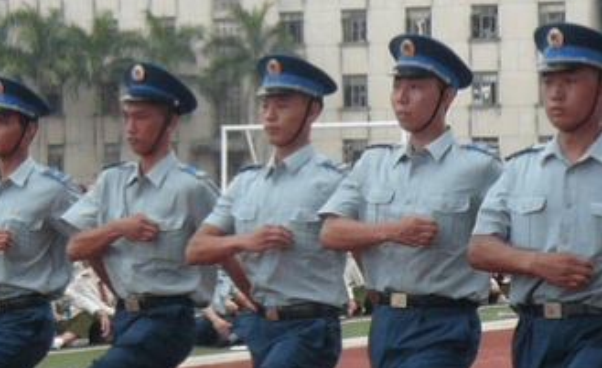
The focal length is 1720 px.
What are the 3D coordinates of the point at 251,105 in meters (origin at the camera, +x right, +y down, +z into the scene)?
(-1.62, -2.56, 56.43)

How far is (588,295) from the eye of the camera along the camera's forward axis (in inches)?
218

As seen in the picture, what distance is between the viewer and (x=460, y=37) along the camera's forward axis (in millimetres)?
55955

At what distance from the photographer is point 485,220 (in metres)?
5.77

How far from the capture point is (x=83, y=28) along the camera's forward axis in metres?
58.5

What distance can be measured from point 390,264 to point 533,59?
49082 mm

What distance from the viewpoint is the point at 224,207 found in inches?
269

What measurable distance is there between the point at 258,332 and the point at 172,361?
49cm

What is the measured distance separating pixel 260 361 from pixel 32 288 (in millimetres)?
1336

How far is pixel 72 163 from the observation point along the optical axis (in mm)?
59435

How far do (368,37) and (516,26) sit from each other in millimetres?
4871

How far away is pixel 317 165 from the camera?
682 cm

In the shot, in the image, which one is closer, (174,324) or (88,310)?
(174,324)

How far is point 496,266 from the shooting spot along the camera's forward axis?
5.59m

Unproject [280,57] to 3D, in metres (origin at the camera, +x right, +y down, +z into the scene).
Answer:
(-0.08, -0.50, 6.81)

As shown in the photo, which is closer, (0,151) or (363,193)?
(363,193)

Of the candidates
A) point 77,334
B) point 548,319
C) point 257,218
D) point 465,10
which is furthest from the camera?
point 465,10

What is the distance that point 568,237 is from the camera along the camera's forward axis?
18.4ft

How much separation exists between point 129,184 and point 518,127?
1916 inches

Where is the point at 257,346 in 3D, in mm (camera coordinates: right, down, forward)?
(-170, 634, 6686)

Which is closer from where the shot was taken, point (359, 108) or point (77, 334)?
point (77, 334)

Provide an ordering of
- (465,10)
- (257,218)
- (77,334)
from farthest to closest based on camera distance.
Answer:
(465,10) → (77,334) → (257,218)

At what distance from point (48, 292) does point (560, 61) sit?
111 inches
